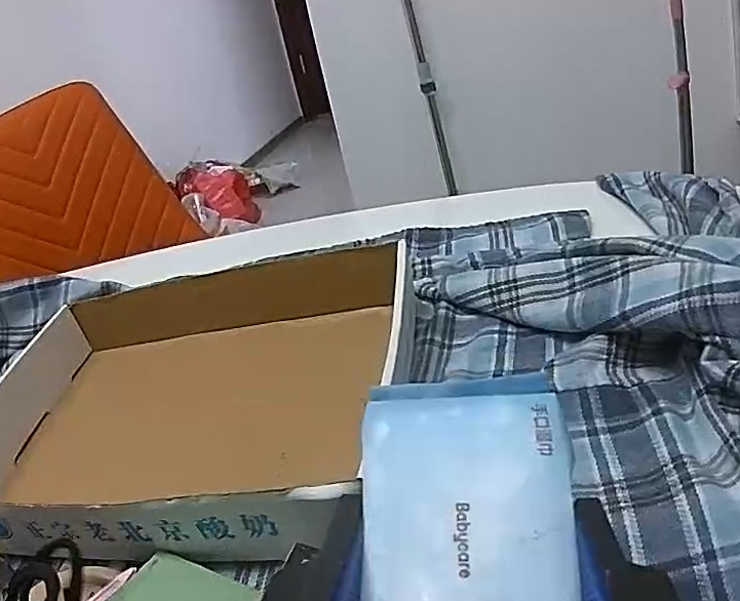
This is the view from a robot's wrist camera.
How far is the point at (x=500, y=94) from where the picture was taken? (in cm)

Approximately 134.6cm

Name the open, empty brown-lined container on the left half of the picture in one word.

Box

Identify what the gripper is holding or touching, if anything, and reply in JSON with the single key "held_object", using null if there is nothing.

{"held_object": "light blue Babycare pack"}

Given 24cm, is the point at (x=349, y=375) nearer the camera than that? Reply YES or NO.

NO

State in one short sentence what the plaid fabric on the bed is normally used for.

It is normally used as bedding to cover a bed.

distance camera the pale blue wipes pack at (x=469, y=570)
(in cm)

Approximately 9.8cm

